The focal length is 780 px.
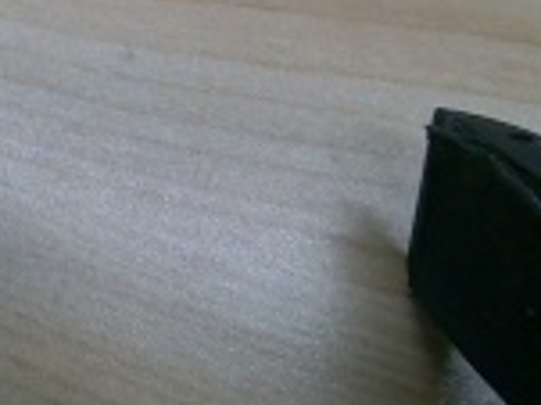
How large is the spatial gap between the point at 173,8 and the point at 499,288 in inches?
2.58

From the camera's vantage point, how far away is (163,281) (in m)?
0.105

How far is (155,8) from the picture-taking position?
0.121 meters

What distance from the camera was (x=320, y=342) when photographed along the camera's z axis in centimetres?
10.6

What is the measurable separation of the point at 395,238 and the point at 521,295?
0.114 feet

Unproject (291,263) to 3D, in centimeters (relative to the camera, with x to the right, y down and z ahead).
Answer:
(0.2, 0.8, 11.0)

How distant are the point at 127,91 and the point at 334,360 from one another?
4.7 cm

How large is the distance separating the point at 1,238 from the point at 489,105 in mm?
75

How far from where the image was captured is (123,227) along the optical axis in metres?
0.106

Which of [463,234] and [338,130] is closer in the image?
[463,234]

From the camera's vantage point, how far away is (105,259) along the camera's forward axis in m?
0.104

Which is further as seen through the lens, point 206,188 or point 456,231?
point 206,188

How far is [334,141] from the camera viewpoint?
0.118m

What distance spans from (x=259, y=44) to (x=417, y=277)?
0.137 feet

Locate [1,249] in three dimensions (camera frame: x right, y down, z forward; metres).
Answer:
(-0.036, 0.007, 0.101)

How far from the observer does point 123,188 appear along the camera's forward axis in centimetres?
10.8

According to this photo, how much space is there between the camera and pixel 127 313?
0.102 meters

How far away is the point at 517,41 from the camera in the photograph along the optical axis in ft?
0.434

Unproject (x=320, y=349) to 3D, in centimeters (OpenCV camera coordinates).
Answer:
(0.6, 1.9, 10.6)

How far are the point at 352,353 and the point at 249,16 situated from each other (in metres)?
0.053

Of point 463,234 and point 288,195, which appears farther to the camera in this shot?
point 288,195
